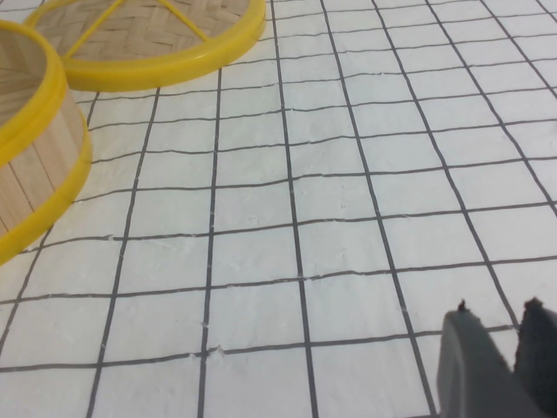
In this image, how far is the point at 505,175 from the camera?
335 millimetres

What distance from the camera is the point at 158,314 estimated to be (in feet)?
0.905

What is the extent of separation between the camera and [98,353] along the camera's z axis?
26.1cm

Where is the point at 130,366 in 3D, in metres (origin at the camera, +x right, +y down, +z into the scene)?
(-0.068, 0.073, 0.255)

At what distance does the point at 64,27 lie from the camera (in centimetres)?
48.9

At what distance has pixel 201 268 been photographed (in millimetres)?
297

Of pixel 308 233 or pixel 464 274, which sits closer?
pixel 464 274

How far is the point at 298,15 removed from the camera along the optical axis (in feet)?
1.733

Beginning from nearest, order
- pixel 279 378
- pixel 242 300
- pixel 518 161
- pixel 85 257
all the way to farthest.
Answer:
pixel 279 378, pixel 242 300, pixel 85 257, pixel 518 161

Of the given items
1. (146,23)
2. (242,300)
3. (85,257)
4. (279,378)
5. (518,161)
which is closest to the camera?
(279,378)

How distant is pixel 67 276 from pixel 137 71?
202 mm

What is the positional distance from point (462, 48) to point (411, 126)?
123 mm

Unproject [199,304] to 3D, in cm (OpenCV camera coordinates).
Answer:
(-4.0, 4.9, 27.9)

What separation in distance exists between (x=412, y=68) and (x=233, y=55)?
0.148 metres

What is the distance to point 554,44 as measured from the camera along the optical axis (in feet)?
1.479

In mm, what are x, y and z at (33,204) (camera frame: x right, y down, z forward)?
(-140, -3, 317)

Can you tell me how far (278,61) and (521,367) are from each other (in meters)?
0.393

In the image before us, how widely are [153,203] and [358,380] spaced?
0.169 meters

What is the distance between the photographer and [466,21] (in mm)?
494

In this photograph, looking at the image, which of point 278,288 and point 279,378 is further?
point 278,288

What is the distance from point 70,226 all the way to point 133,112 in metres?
0.126

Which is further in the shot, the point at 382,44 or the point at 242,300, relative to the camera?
the point at 382,44

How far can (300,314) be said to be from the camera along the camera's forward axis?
0.882 feet
